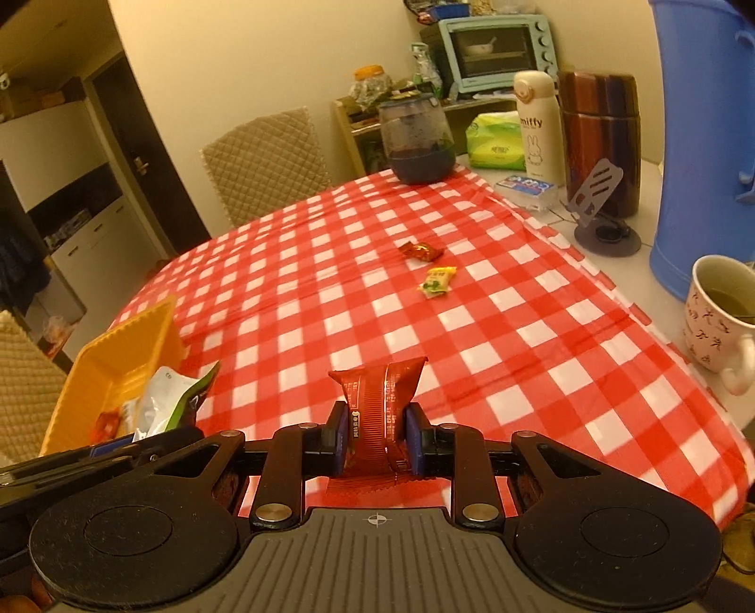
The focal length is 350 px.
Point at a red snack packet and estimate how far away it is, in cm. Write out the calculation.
Pixel: (420, 252)
Edges: (400, 245), (440, 256)
Size in pixels = sqrt((440 - 400)**2 + (256 - 245)**2) = 41 px
True size ~ 4.9 cm
Distance from the camera = focal length * true size / size in pixels = 350 * 4.9 / 41 = 41.8 cm
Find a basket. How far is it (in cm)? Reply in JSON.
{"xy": [111, 371], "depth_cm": 42.0}
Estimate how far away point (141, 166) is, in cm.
246.9
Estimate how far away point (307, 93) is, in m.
1.189
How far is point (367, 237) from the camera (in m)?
0.504
